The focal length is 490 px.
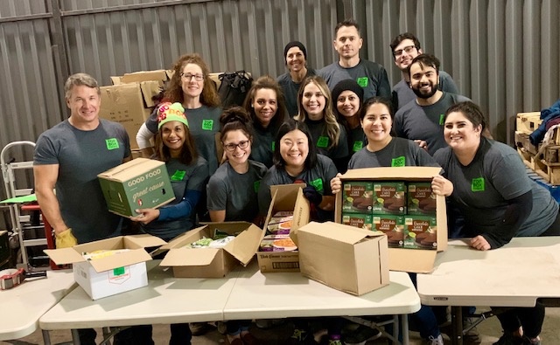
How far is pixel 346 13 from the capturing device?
4250 mm

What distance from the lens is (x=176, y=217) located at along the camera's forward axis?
264cm

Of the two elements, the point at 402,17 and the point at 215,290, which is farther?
the point at 402,17

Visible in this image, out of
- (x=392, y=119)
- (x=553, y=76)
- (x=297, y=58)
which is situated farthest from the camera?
(x=553, y=76)

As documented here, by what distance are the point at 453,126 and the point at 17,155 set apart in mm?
4161

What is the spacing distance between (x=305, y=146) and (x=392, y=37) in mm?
2103

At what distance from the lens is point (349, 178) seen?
2.37m

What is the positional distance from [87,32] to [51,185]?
2545 millimetres

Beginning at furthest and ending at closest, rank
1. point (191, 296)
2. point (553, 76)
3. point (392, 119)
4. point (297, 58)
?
point (553, 76) > point (297, 58) > point (392, 119) > point (191, 296)

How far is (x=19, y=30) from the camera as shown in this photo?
4633 mm

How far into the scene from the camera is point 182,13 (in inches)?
174

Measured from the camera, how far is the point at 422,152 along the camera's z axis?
2604 mm

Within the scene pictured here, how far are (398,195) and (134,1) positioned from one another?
330 cm

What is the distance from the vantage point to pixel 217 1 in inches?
173

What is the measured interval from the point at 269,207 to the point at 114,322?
88 cm

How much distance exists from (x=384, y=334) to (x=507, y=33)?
308 cm

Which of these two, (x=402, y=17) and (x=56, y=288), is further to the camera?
(x=402, y=17)

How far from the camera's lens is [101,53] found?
4.57 m

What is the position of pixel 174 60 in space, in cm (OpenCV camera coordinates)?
(-96, -102, 448)

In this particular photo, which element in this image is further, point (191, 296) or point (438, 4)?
point (438, 4)

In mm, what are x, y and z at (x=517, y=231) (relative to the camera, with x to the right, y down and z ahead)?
(1188, 297, 2473)

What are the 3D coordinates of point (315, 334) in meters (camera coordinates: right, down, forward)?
(0.23, 1.05, 3.18)

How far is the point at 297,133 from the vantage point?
8.66ft
